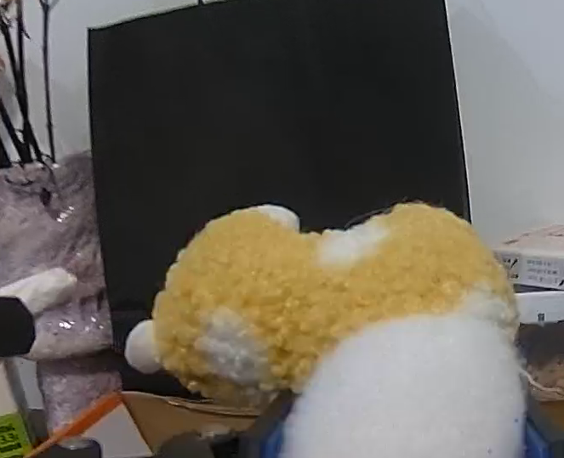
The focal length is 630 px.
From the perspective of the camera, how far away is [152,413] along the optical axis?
1.414ft

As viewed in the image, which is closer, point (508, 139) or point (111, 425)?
point (111, 425)

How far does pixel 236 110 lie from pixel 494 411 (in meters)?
0.313

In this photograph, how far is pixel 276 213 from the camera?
179 mm

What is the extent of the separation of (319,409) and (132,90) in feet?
1.142

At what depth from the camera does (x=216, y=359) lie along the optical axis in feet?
0.512

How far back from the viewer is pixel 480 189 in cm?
46.3

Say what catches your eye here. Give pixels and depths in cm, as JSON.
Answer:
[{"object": "plush toy", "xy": [396, 365], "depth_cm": 11.8}]

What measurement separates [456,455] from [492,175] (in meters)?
0.390

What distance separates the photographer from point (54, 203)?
448 mm

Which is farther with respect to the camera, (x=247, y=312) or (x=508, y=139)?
(x=508, y=139)

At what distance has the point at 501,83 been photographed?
0.443 meters

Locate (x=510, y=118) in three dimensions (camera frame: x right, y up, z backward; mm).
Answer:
(168, 84, -446)

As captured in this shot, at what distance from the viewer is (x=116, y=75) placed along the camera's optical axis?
0.421 metres

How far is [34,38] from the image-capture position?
0.564 meters

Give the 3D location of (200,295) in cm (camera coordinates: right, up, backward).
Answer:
(-2.1, -1.7, -16.0)

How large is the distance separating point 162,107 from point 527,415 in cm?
34.6

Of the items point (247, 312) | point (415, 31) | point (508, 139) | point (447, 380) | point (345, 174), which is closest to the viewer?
point (447, 380)
